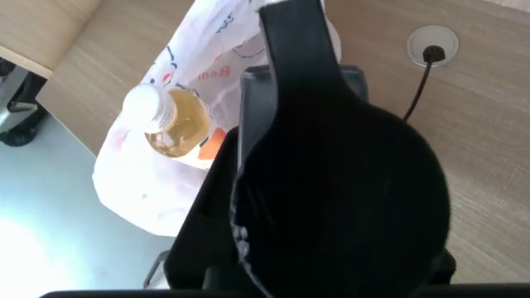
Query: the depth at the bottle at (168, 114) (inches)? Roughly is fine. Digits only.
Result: 9
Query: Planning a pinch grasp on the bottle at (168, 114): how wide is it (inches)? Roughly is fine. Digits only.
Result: 3
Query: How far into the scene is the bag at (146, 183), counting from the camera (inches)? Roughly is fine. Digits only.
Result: 12
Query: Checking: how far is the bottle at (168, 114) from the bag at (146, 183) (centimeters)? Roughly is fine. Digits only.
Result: 12
